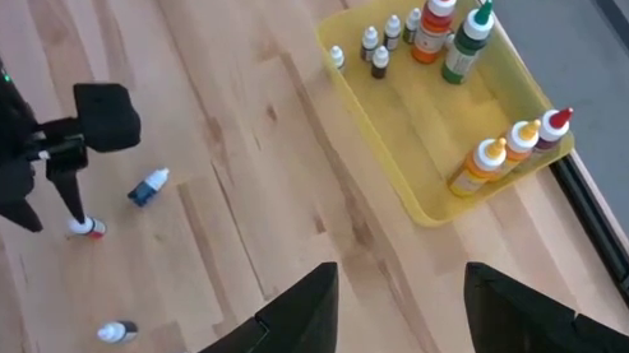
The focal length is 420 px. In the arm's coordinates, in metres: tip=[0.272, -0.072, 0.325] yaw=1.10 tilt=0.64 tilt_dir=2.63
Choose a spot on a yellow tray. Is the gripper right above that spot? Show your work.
Yellow tray: at (425, 119)
Spot straight below the gripper: (369, 319)
Offset right in the picture: about 0.066 m
Offset up in the picture: about 0.232 m
Picture right, in the arm's axes = (cos(yaw), sin(yaw)) = (cos(1.10), sin(1.10)) = (0.454, 0.891)
Picture up, in the arm's axes = (-sin(yaw), cos(yaw)) = (-0.891, 0.454)
Move = offset right * picture right + offset up * picture up = 0.066 * (0.454, 0.891) + 0.232 * (-0.891, 0.454) = (-0.177, 0.164) m
New position = tip + move = (0.272, -0.072) + (-0.177, 0.164) = (0.095, 0.092) m
Length of the move = sqrt((-0.177)^2 + 0.164^2) = 0.241 m
Lined up (within 0.02 m)? 0.241 >= 0.02, so no
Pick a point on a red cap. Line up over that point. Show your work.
Red cap: at (560, 116)
Spot straight below the gripper: (369, 319)
Offset right in the picture: about 0.178 m
Offset up in the picture: about 0.185 m
Picture right, in the arm's axes = (cos(yaw), sin(yaw)) = (cos(1.10), sin(1.10)) = (0.454, 0.891)
Picture up, in the arm's axes = (-sin(yaw), cos(yaw)) = (-0.891, 0.454)
Move = offset right * picture right + offset up * picture up = 0.178 * (0.454, 0.891) + 0.185 * (-0.891, 0.454) = (-0.084, 0.243) m
New position = tip + move = (0.272, -0.072) + (-0.084, 0.243) = (0.188, 0.171) m
Length of the move = sqrt((-0.084)^2 + 0.243^2) = 0.257 m
Lined up to begin with (within 0.02 m)? 0.257 >= 0.02, so no
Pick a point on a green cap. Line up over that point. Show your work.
Green cap: at (484, 12)
Spot straight below the gripper: (369, 319)
Offset right in the picture: about 0.110 m
Offset up in the picture: about 0.295 m
Picture right, in the arm's axes = (cos(yaw), sin(yaw)) = (cos(1.10), sin(1.10)) = (0.454, 0.891)
Picture up, in the arm's axes = (-sin(yaw), cos(yaw)) = (-0.891, 0.454)
Move = offset right * picture right + offset up * picture up = 0.110 * (0.454, 0.891) + 0.295 * (-0.891, 0.454) = (-0.213, 0.232) m
New position = tip + move = (0.272, -0.072) + (-0.213, 0.232) = (0.059, 0.160) m
Length of the move = sqrt((-0.213)^2 + 0.232^2) = 0.315 m
Lined up to begin with (within 0.02 m)? 0.315 >= 0.02, so no
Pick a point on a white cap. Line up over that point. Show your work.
White cap: at (382, 55)
Spot straight below the gripper: (369, 319)
Offset right in the picture: about 0.011 m
Offset up in the picture: about 0.289 m
Picture right, in the arm's axes = (cos(yaw), sin(yaw)) = (cos(1.10), sin(1.10)) = (0.454, 0.891)
Picture up, in the arm's axes = (-sin(yaw), cos(yaw)) = (-0.891, 0.454)
Move = offset right * picture right + offset up * picture up = 0.011 * (0.454, 0.891) + 0.289 * (-0.891, 0.454) = (-0.253, 0.141) m
New position = tip + move = (0.272, -0.072) + (-0.253, 0.141) = (0.019, 0.069) m
Length of the move = sqrt((-0.253)^2 + 0.141^2) = 0.290 m
Lined up to begin with (within 0.02 m)? 0.290 >= 0.02, so no
